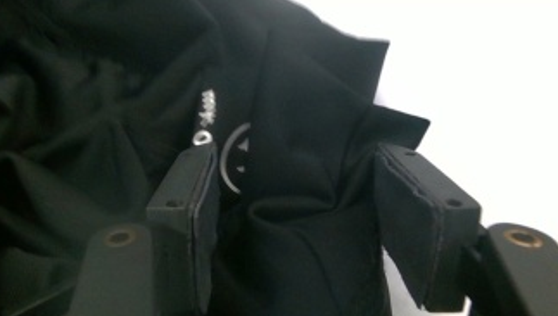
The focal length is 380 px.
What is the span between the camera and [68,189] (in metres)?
0.127

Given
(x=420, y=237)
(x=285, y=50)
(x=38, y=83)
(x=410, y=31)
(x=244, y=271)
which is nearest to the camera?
(x=420, y=237)

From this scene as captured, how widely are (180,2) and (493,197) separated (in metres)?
0.143

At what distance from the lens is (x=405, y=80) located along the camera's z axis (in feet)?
0.546

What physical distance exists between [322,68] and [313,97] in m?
0.013

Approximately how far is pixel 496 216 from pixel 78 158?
14.8cm

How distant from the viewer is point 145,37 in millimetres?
152

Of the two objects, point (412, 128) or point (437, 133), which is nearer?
point (412, 128)

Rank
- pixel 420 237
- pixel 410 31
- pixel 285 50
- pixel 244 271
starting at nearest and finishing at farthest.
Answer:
pixel 420 237, pixel 244 271, pixel 285 50, pixel 410 31

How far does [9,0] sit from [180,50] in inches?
3.45

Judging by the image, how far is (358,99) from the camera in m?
0.121

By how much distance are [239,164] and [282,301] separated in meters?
0.047

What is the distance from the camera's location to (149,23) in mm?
152

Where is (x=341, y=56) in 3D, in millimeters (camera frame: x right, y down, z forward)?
(23, -37, 138)

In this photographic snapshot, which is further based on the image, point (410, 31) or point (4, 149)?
point (410, 31)

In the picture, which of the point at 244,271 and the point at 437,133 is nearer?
the point at 244,271

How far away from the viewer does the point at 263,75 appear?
12.6 cm

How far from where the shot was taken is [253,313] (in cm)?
9.4

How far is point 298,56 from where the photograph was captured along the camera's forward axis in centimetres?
12.9

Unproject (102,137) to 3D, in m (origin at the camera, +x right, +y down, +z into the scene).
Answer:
(-0.066, -0.008, 0.137)

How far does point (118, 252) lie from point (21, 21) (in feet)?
0.503

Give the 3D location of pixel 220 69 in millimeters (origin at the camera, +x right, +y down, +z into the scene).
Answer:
(-22, -34, 141)

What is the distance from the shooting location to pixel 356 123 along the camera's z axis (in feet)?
0.388
